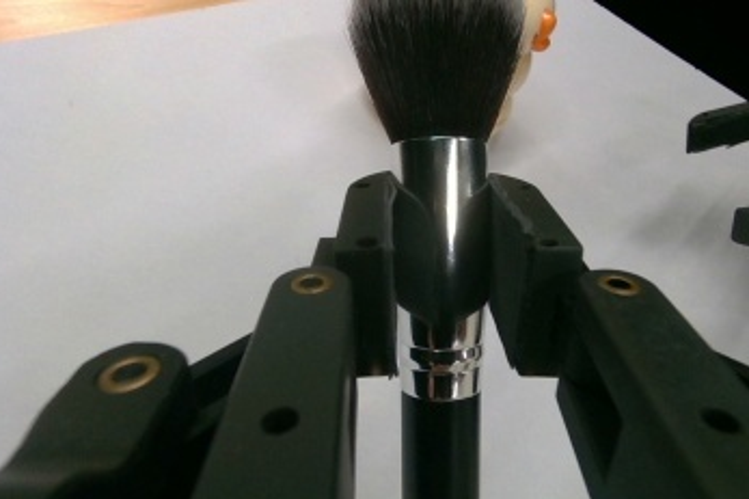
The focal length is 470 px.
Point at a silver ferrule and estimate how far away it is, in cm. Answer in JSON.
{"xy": [441, 160], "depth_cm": 10.2}
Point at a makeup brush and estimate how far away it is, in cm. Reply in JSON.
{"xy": [437, 48], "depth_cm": 9.6}
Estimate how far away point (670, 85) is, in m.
0.451
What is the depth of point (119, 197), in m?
0.239
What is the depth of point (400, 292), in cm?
10.1
